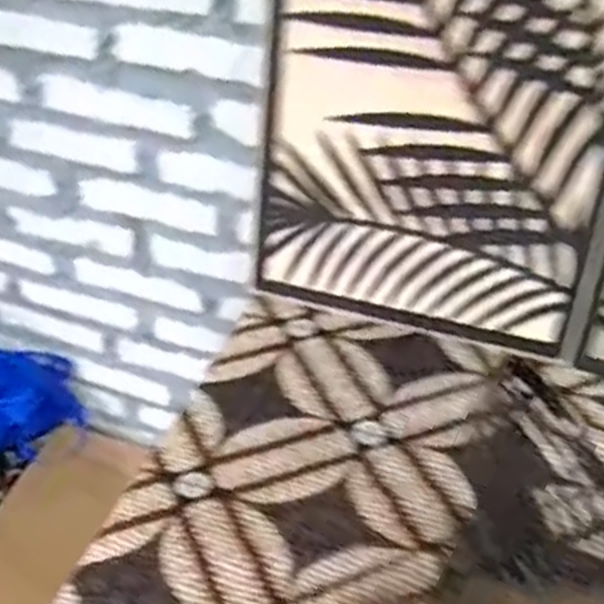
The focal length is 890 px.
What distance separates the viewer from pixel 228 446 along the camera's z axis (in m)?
0.733

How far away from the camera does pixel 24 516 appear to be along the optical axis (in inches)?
49.60

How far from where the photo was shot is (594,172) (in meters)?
0.739

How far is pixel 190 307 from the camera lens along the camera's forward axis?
1.137 meters

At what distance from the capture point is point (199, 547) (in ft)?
2.153

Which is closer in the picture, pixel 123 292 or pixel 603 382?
pixel 603 382

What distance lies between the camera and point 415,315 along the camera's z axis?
0.868 m

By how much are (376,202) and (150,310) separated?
1.534 feet

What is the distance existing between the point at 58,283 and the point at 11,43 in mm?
347

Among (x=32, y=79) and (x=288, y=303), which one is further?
(x=32, y=79)

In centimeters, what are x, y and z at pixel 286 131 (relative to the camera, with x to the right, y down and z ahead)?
(-1.5, -15.1, 79.1)

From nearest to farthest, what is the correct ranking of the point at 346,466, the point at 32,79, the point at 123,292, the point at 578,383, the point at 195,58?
the point at 346,466 → the point at 578,383 → the point at 195,58 → the point at 32,79 → the point at 123,292

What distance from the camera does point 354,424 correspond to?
760 millimetres

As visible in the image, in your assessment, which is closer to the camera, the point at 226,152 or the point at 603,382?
the point at 603,382

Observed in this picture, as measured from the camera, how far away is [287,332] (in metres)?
0.832

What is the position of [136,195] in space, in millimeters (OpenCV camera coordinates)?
(-201, -130, 1071)

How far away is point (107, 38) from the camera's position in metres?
0.922

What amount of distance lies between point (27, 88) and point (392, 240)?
511mm

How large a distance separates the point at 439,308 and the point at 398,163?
0.140m

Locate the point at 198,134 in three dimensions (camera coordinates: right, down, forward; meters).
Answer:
(-0.114, -0.183, 0.967)

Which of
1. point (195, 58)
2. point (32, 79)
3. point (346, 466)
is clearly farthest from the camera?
point (32, 79)

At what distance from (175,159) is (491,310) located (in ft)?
1.368

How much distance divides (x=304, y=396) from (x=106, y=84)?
452mm
